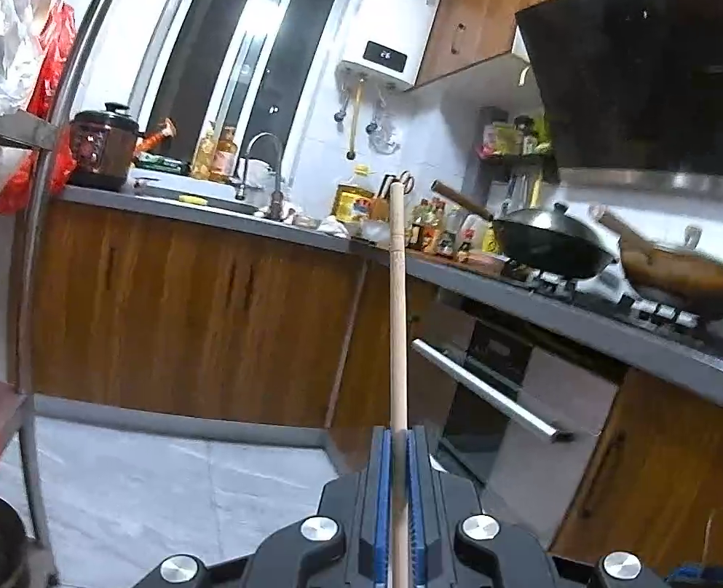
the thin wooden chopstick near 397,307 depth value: 0.14 m
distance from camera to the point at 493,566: 0.07 m
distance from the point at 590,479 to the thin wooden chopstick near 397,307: 0.59 m
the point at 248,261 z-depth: 1.40 m
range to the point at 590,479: 0.56 m
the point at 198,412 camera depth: 1.44 m
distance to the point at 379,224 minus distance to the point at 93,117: 0.63 m
